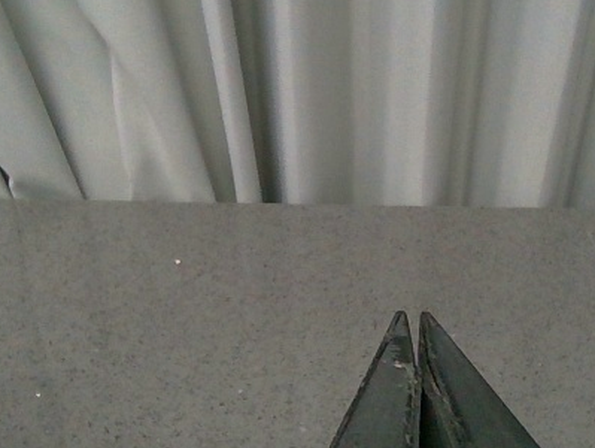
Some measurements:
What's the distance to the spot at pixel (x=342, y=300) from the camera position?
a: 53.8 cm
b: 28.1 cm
a
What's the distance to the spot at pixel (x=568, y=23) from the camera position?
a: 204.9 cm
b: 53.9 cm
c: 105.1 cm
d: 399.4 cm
b
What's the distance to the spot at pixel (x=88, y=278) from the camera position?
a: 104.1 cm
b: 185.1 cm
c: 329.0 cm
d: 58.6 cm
d
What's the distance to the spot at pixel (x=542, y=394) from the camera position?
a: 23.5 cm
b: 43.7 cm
b
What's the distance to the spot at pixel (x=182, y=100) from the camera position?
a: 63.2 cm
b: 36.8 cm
a
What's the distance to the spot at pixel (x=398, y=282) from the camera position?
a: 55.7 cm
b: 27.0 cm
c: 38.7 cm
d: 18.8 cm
a
